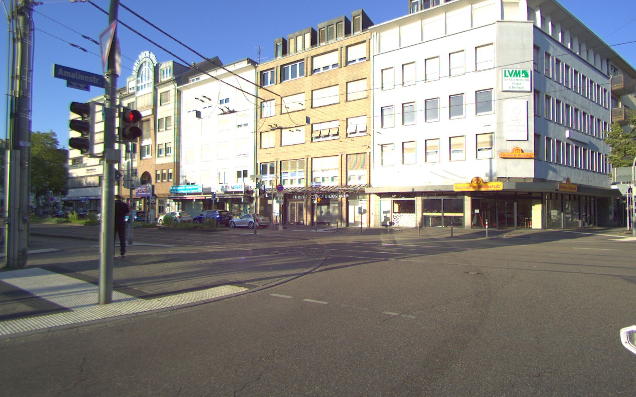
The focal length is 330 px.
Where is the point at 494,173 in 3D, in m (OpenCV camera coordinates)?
(12.17, -1.81, 22.79)

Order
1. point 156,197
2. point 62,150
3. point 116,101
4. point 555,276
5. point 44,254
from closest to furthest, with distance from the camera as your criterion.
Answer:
point 116,101 → point 555,276 → point 44,254 → point 156,197 → point 62,150

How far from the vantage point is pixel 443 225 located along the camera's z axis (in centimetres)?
2354

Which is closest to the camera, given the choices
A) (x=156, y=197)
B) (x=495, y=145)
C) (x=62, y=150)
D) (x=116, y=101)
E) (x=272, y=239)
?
(x=116, y=101)

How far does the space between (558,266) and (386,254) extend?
427cm

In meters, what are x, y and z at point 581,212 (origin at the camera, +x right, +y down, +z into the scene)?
(22.65, 0.99, 28.29)

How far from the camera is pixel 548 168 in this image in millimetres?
24782

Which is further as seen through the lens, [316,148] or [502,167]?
[316,148]

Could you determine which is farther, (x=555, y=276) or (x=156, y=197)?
(x=156, y=197)

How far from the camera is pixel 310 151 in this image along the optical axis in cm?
3104

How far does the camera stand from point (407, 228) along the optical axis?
22.5m

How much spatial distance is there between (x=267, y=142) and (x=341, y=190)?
10.2 m

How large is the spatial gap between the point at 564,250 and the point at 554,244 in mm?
2219

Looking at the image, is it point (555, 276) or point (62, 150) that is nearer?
point (555, 276)

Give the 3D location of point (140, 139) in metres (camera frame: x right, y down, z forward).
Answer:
(-25.24, -8.24, 45.66)

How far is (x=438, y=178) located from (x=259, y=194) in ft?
60.1

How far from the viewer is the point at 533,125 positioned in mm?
23392

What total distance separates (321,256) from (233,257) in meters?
2.49

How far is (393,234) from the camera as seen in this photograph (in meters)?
17.7

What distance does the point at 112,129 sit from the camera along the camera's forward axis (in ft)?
17.6

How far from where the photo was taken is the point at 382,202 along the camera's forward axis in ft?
89.1

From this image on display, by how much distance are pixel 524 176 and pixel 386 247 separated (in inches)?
668

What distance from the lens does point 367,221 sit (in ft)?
91.4
